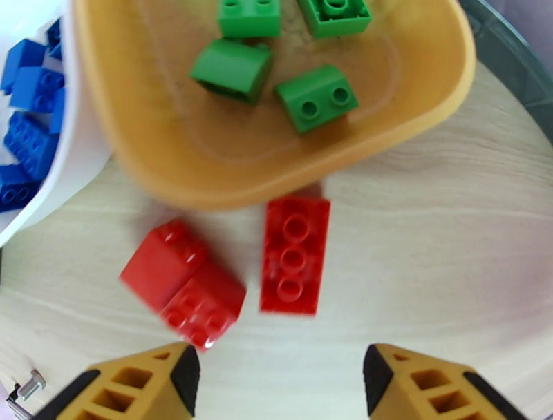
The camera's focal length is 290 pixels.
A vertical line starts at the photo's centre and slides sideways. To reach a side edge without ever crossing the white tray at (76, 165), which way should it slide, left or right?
right
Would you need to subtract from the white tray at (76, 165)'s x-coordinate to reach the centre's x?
no
